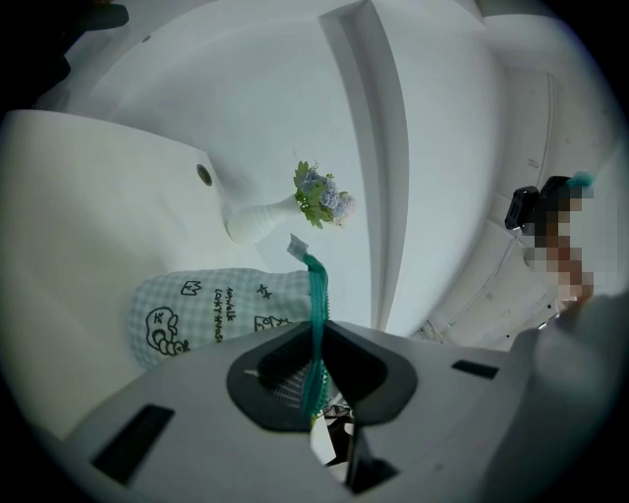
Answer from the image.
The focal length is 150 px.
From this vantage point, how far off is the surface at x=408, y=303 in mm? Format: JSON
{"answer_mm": 1340}
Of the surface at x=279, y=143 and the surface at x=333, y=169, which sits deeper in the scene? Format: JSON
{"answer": "surface at x=333, y=169"}
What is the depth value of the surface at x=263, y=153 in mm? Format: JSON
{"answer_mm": 485}
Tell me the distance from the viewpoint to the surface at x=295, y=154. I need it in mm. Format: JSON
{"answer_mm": 517}
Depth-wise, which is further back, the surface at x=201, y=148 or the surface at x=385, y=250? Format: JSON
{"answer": "surface at x=385, y=250"}
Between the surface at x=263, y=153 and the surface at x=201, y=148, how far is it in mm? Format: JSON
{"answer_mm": 235}
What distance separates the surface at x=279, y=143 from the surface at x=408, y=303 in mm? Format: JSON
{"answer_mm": 1688}
